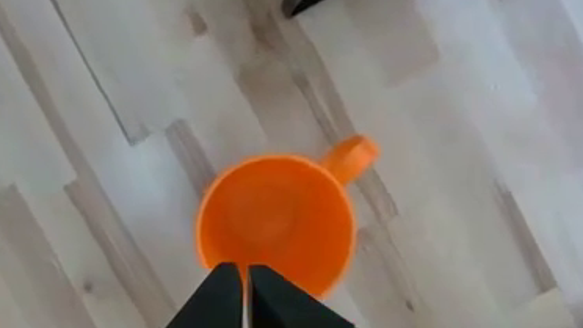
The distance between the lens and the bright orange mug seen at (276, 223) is 361 millimetres.
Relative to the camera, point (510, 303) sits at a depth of 386 millimetres.
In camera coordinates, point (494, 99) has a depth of 383 millimetres.
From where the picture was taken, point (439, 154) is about 379 millimetres away.
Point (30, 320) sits 342 millimetres from the camera.
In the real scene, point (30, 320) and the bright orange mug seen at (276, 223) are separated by 194 millimetres, point to point.
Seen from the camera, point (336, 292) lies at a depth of 371 millimetres.
